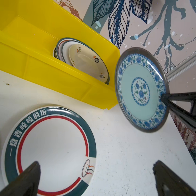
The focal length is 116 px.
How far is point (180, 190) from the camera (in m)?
0.066
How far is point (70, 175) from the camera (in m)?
0.233
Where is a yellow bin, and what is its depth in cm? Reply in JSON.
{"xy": [4, 44], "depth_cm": 20.8}
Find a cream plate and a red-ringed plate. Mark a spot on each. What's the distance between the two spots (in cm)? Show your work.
Cream plate: pixel (85, 60), depth ≈ 40.3 cm
Red-ringed plate: pixel (49, 151), depth ≈ 23.2 cm
Gap across the image ≈ 23.2 cm
Depth gap = 40.3 − 23.2 = 17.1 cm
Straight-line distance = √(gap across the image² + depth gap²) = √(23.2² + 17.1²) = 28.8 cm
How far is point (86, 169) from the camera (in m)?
0.250
